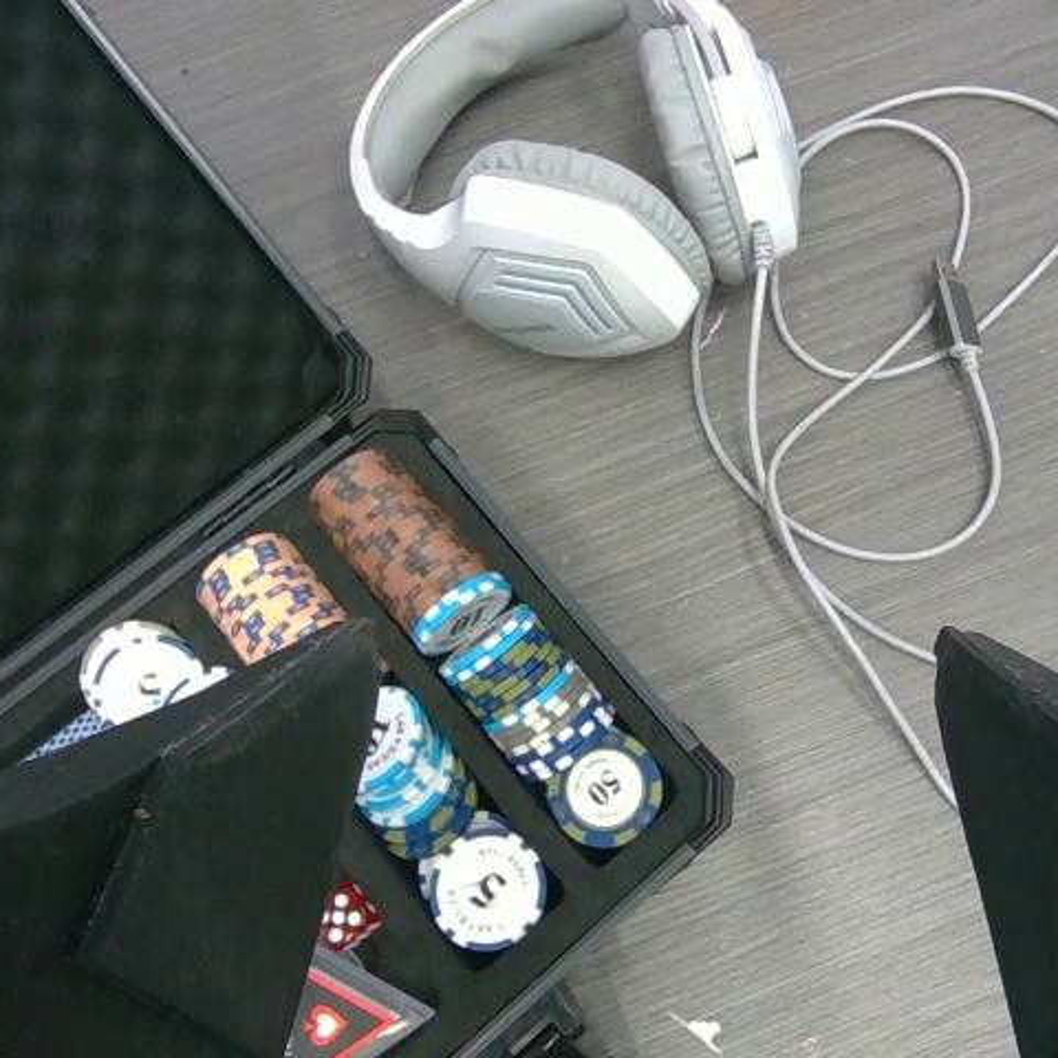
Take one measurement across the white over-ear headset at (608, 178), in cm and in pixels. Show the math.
Real size ≈ 19.3 cm
Opposite edges: (351, 178), (796, 178)
Size in pixels = 796 − 351 = 445 px
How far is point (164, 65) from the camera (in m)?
0.50
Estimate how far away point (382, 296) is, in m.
0.45
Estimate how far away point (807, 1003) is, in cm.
35.4
